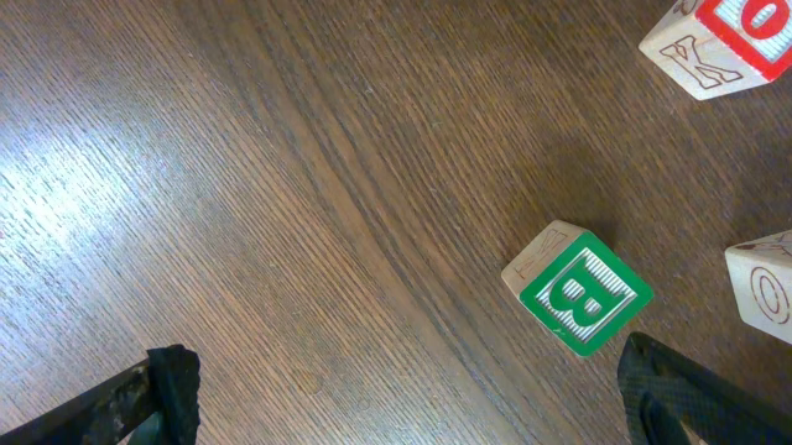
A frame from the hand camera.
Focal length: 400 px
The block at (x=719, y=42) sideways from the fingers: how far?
Best guess: 3.8 inches to the right.
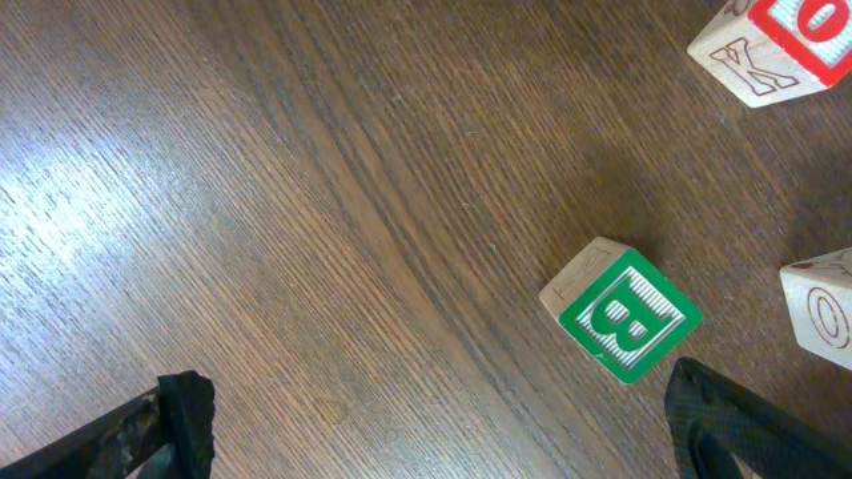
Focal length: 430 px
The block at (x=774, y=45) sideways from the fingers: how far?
Best guess: 3.7 inches to the right.
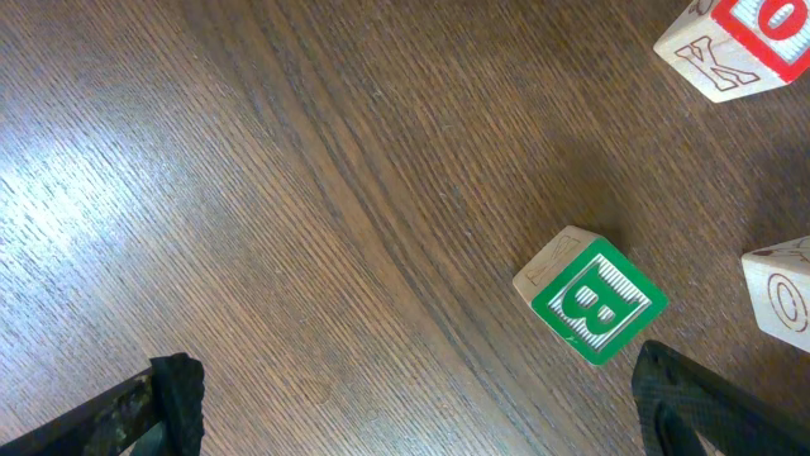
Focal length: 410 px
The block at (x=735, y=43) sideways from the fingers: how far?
Best guess: 3.8 inches to the right.
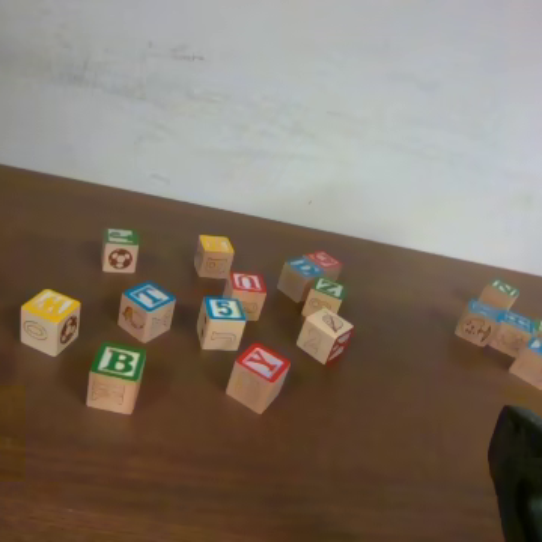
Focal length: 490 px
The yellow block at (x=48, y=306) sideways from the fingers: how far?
Best guess: 4.7 inches to the left.
